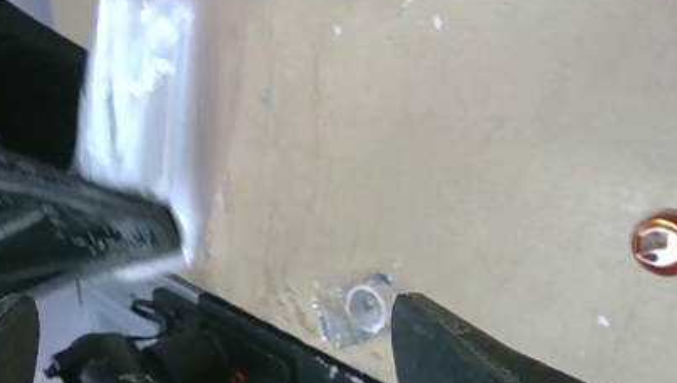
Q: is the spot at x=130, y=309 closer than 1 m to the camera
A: yes
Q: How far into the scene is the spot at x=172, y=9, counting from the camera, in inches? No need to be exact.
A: approximately 6 in
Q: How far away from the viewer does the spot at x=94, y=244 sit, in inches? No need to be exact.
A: approximately 7 in
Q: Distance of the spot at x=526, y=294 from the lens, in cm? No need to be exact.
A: approximately 39 cm
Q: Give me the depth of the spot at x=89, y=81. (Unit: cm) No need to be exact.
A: approximately 16 cm
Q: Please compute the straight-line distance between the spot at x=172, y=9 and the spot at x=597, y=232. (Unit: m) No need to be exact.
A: approximately 0.26 m
